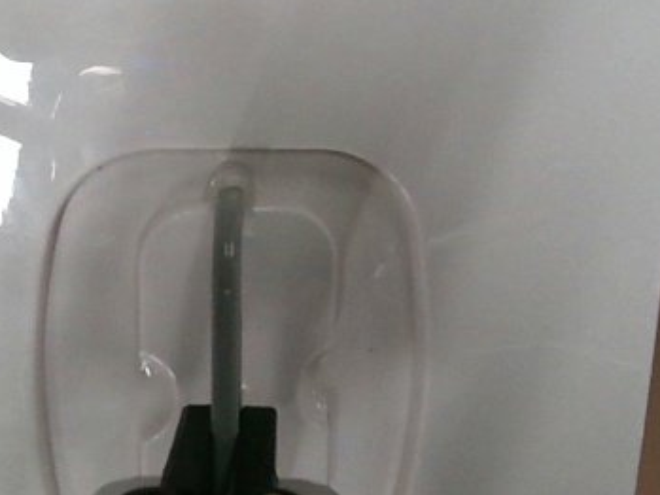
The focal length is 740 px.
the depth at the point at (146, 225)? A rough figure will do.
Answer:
It's about 8 inches away.
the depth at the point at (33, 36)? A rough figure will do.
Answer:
It's about 7 inches away.
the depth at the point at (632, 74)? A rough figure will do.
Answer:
It's about 8 inches away.
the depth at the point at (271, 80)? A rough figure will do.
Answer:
It's about 7 inches away.
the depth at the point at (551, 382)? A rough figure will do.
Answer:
It's about 9 inches away.
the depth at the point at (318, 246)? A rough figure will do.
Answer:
It's about 8 inches away.
